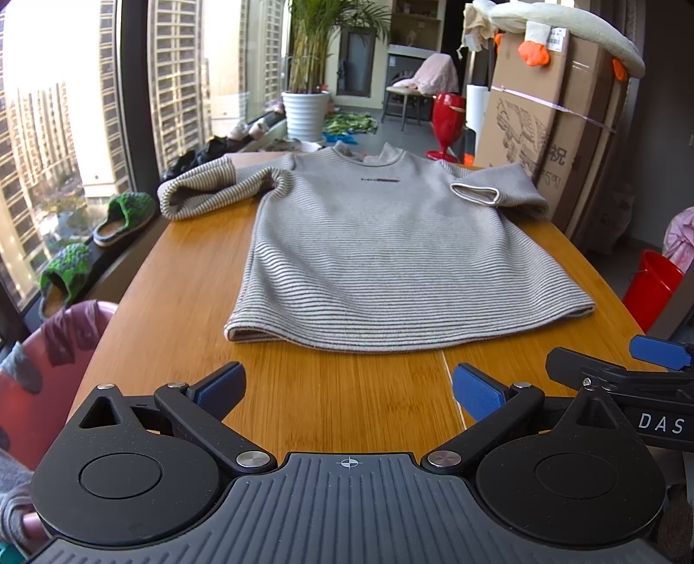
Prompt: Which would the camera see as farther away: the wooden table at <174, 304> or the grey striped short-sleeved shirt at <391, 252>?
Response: The grey striped short-sleeved shirt is further.

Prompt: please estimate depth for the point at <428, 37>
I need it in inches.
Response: 125.8 in or so.

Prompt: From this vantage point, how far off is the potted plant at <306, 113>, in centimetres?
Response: That's 191.7 cm.

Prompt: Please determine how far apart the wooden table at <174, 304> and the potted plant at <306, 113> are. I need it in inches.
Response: Around 80.2 in.

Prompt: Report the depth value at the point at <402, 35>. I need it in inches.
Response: 126.9 in or so.

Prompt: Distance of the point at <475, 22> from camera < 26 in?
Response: no

